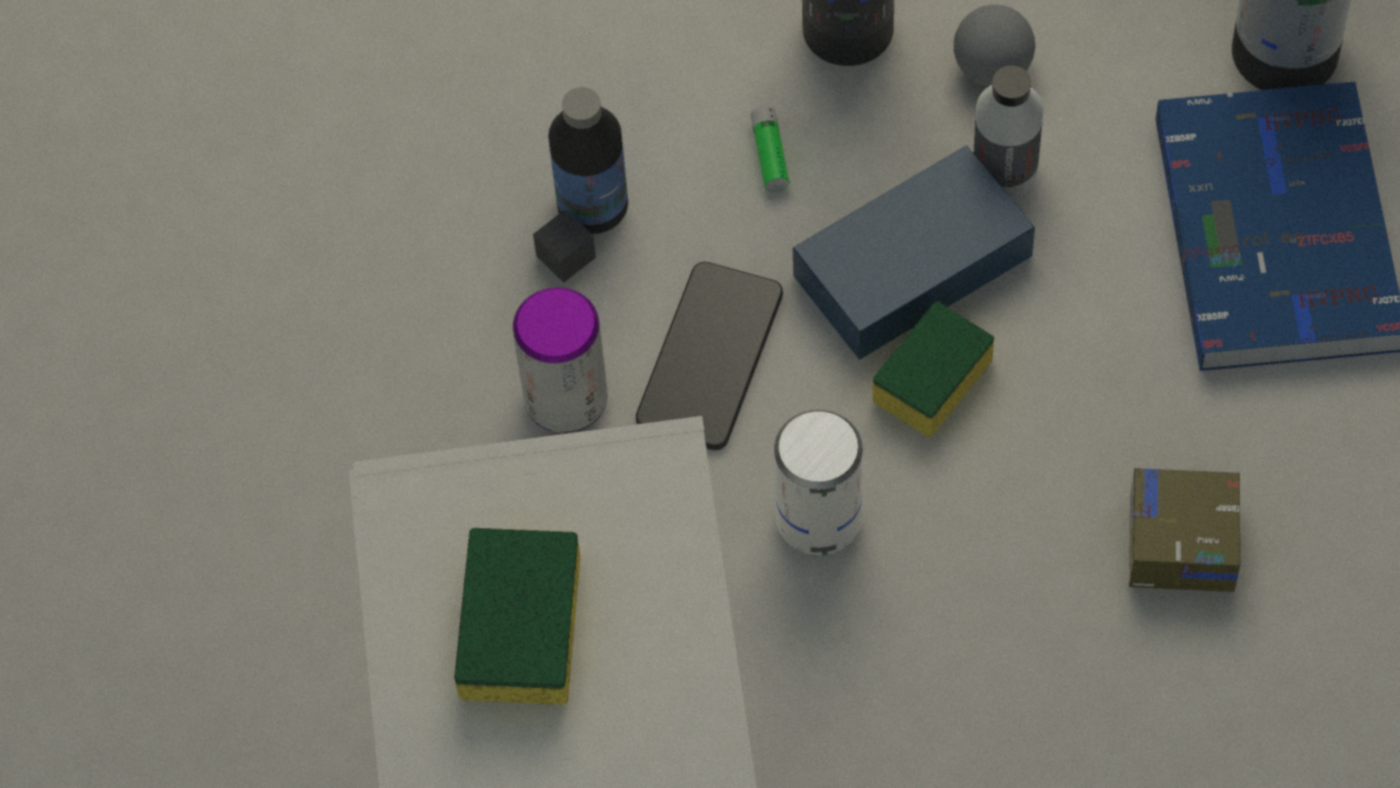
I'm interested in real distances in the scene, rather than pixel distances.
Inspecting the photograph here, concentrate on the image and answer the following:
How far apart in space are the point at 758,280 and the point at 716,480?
17.7 cm

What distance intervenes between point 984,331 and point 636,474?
0.623 metres

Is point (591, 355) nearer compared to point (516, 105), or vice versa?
point (591, 355)

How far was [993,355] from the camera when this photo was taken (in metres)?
2.883

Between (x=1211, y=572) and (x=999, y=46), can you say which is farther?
(x=999, y=46)

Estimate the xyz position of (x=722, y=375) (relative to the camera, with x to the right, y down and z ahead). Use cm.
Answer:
(1.8, -1.5, 287.3)

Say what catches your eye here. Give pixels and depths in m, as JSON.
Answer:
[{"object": "book", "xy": [1279, 226], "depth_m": 2.896}, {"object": "box", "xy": [913, 251], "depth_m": 2.877}]

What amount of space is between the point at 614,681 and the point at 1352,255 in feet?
2.984

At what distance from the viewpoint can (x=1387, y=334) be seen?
9.338 ft

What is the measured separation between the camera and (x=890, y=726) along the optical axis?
2.736 m

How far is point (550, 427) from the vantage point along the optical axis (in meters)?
2.854

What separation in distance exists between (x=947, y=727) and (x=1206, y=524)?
24.8 centimetres

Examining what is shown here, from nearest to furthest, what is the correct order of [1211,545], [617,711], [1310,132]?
1. [617,711]
2. [1211,545]
3. [1310,132]

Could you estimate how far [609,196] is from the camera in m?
2.906

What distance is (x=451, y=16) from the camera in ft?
10.015

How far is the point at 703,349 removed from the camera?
113.58 inches

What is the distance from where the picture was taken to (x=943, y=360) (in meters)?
2.839

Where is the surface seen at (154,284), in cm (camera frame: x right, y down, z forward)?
(-43.8, -8.8, 293.9)
